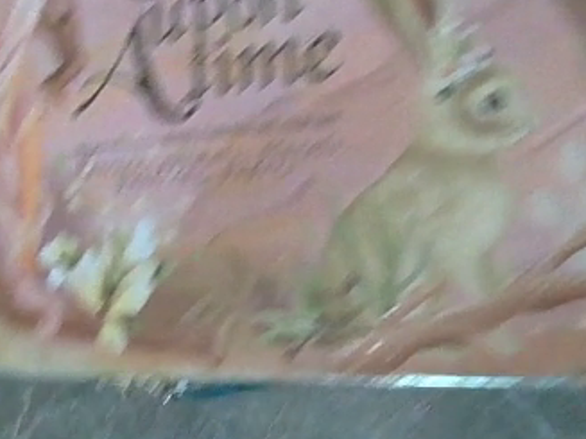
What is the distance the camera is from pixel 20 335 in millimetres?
185

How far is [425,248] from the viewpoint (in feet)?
0.483

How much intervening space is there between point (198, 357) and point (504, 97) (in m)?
0.090

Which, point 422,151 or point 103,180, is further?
point 103,180

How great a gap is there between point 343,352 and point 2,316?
0.316 feet

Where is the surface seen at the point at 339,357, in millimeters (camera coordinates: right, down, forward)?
(10, 30, 151)

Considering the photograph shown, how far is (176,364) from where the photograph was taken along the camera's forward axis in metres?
0.166

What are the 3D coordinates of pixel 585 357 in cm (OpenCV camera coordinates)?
(5.6, 2.7, 13.2)

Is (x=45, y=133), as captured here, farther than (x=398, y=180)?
Yes

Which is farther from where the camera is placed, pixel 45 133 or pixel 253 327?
pixel 45 133

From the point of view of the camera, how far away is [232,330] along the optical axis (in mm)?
162

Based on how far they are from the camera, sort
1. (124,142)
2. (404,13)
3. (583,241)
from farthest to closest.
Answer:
(124,142) → (404,13) → (583,241)

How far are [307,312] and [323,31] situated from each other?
0.211ft

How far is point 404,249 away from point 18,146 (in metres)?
0.111

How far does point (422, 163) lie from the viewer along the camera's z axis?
15.0cm

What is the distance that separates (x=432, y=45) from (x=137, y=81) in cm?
7.6

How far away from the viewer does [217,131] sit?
0.561ft

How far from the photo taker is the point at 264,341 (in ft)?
0.520

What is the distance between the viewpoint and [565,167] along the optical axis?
139 millimetres

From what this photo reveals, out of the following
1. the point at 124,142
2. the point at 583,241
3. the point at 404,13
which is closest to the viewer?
the point at 583,241

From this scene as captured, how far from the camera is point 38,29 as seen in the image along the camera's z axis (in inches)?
7.70

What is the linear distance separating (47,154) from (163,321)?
0.058 m

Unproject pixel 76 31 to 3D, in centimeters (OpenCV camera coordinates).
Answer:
(-5.8, -5.0, 19.1)
